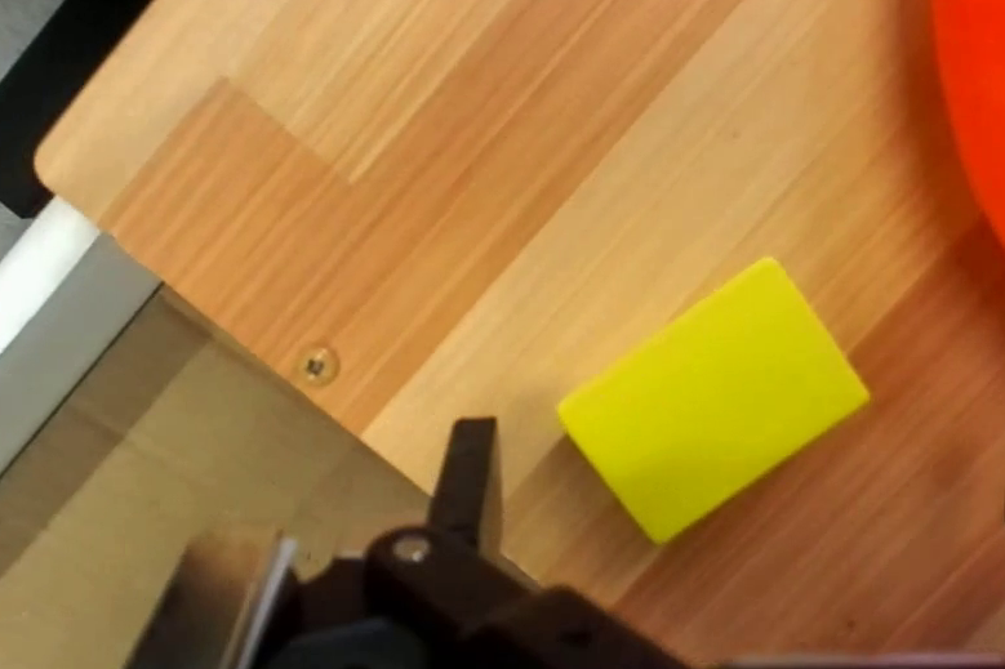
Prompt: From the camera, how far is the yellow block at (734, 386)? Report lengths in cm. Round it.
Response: 15 cm

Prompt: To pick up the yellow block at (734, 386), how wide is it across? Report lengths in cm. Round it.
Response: 3 cm

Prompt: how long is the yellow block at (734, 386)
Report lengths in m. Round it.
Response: 0.04 m

